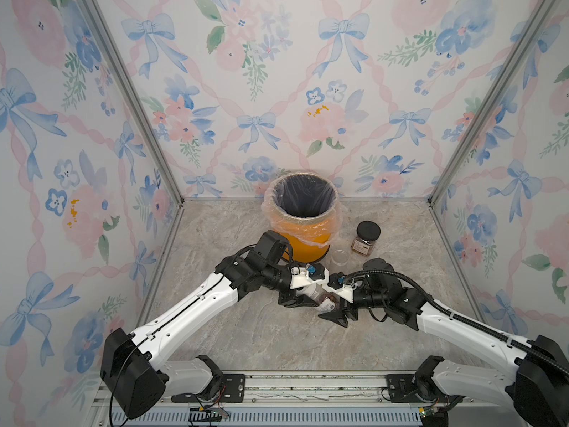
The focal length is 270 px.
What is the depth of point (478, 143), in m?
0.98
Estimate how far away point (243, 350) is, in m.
0.83
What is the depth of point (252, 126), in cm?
99.9
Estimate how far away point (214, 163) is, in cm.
111.9
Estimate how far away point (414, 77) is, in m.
0.86
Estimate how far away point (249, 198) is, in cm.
124.3
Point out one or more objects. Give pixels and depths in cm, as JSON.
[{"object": "labelled flower tea jar", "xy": [368, 230], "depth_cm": 99.2}, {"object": "aluminium base rail", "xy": [371, 398], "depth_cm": 74.7}, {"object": "clear plastic bin liner", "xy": [293, 204], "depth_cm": 102.9}]
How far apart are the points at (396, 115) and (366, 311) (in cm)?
70.6
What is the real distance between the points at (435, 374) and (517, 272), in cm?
44.4
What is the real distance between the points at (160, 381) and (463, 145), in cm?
119.5
